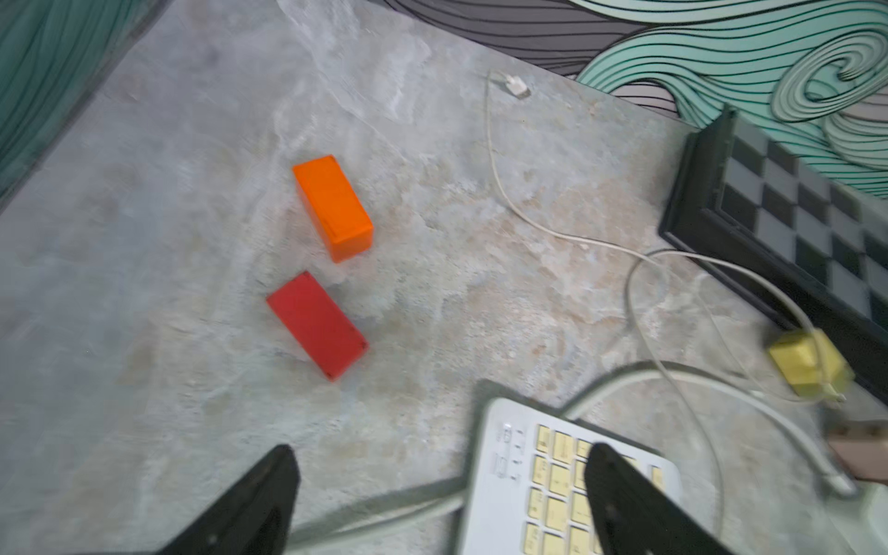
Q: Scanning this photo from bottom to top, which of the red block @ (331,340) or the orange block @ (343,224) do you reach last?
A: the orange block
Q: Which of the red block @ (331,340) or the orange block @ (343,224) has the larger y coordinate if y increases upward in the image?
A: the orange block
